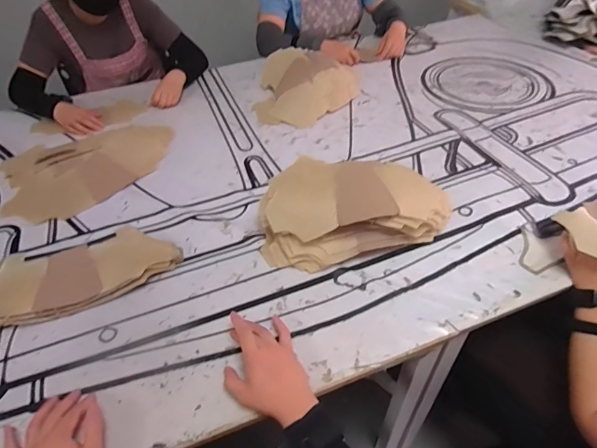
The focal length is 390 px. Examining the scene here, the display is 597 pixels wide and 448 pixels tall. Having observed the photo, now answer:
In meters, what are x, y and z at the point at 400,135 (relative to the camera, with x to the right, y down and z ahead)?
(0.270, -0.232, 1.035)

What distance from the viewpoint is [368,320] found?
670mm

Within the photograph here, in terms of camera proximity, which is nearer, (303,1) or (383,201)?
(383,201)

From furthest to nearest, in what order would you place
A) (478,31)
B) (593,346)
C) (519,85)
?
(478,31) → (519,85) → (593,346)

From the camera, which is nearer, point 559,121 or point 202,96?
point 559,121

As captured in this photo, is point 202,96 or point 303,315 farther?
point 202,96

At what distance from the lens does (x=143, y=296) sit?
735 mm

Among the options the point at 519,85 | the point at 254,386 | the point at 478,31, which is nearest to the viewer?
the point at 254,386

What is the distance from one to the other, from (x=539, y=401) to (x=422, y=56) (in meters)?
1.102

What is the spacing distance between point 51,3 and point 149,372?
1304 millimetres

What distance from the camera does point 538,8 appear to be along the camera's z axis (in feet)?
4.986

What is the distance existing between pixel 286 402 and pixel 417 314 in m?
0.269

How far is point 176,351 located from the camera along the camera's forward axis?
654 mm

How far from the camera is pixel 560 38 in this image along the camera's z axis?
1307 millimetres

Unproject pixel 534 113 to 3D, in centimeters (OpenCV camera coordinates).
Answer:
(64.6, -30.2, 106.8)

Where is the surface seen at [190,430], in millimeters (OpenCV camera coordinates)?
(-154, 295, 566)

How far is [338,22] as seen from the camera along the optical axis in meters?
1.530

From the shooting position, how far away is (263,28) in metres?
1.468

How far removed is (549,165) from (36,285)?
3.643 ft

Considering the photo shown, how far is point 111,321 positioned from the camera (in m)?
0.704

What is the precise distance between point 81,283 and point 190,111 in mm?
663

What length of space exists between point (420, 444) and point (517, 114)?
983 millimetres

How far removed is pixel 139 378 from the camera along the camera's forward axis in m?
0.628
